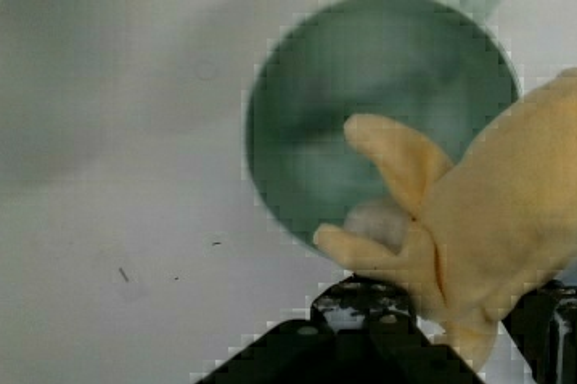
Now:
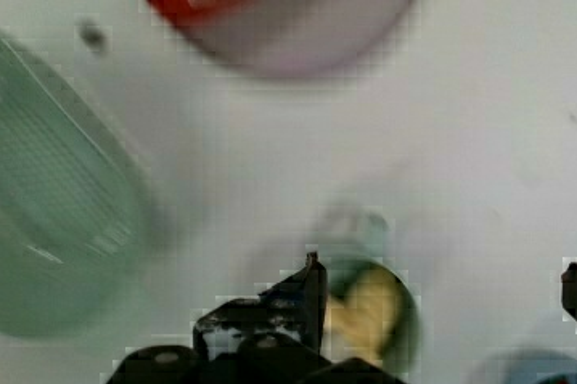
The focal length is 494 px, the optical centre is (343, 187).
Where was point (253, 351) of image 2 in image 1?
on the gripper
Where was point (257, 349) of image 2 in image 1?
on the gripper
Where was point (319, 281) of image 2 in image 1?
on the gripper
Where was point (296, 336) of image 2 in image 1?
on the gripper
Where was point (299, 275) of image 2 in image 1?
on the gripper
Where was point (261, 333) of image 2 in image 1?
on the gripper
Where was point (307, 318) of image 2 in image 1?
on the gripper
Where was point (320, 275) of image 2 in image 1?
on the gripper
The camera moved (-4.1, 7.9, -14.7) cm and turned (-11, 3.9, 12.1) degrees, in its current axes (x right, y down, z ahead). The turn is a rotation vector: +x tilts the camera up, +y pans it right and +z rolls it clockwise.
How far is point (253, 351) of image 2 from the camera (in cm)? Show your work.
In image 1: it moves with the camera, so can't triangulate
Depth ≈ 9.8 cm
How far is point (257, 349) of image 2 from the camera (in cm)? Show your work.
In image 1: it moves with the camera, so can't triangulate
Depth ≈ 9.8 cm
